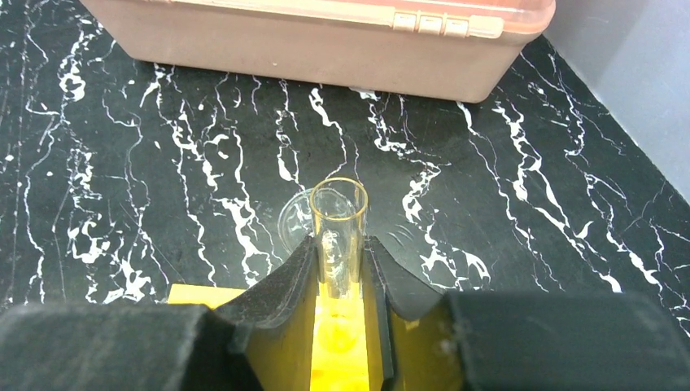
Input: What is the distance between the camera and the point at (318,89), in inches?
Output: About 15.2 inches.
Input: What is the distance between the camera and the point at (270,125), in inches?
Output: About 14.3 inches.
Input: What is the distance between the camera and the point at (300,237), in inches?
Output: About 12.3 inches.
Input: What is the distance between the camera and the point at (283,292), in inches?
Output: About 3.4 inches.
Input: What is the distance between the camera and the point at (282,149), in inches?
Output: About 13.8 inches.
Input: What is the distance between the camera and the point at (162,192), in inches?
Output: About 13.0 inches.
